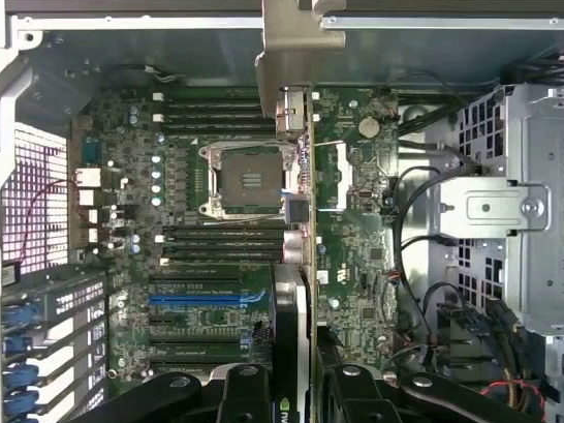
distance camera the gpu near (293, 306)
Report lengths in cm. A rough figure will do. 13
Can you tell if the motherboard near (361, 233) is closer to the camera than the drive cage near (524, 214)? no
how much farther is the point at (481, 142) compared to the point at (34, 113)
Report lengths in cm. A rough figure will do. 7
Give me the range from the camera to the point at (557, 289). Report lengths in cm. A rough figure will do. 32
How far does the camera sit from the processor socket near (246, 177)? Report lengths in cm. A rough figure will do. 40
